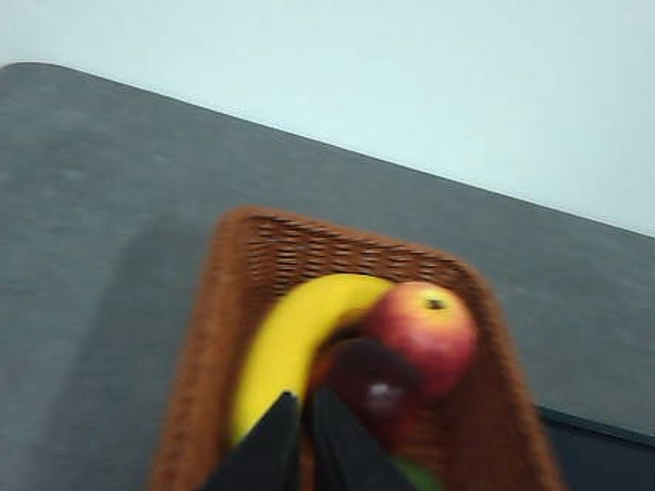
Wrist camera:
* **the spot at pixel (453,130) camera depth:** 76.3 cm
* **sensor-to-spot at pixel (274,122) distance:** 76.2 cm
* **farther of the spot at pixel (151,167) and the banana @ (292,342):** the spot at pixel (151,167)
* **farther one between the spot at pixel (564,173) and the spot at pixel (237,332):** the spot at pixel (564,173)
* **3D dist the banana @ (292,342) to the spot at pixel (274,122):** 43.0 cm
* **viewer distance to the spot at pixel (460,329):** 40.4 cm
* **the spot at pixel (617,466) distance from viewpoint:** 45.4 cm
